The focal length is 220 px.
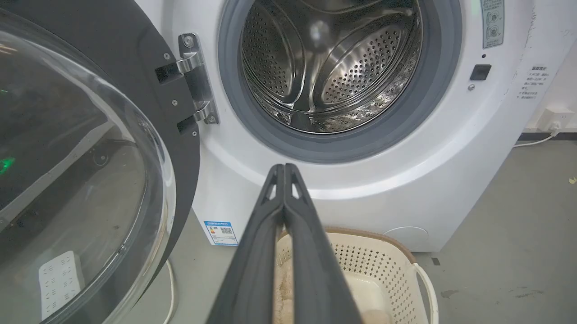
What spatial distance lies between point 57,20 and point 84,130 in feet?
0.310

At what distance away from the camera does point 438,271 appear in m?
0.540

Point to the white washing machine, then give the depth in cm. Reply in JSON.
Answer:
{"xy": [451, 171], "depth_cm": 38.0}

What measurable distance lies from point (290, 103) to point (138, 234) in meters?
0.336

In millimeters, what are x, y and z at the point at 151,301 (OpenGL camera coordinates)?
(-329, -362, -533)

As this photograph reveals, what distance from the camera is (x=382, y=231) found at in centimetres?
50.3

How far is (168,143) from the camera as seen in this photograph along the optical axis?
296 mm

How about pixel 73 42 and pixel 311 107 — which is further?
pixel 311 107

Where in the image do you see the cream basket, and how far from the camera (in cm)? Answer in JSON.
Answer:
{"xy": [378, 265], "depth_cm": 50.1}

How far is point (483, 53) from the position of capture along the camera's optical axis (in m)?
0.281

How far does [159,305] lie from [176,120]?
0.499 m

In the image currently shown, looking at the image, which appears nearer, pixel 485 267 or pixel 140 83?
pixel 140 83

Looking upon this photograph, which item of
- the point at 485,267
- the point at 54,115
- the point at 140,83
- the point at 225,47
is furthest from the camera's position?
the point at 485,267

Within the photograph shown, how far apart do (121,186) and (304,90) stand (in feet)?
1.103

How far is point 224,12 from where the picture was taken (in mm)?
284

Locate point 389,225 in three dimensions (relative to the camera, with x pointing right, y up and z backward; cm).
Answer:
(23.6, -15.5, -48.8)

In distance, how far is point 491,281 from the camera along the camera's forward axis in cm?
50.8

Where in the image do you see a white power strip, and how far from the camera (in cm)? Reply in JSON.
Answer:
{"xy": [57, 281], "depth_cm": 23.3}

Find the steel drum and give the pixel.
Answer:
(329,59)

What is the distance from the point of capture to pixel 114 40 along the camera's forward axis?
213 mm

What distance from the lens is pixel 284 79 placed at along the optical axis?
422mm
